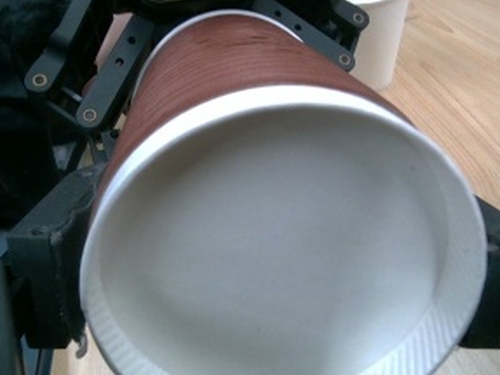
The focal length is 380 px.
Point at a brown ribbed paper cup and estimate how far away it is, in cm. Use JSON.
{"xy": [284, 257], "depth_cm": 6.6}
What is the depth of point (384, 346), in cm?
7.3
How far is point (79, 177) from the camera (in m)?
0.088
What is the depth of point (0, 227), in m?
0.326
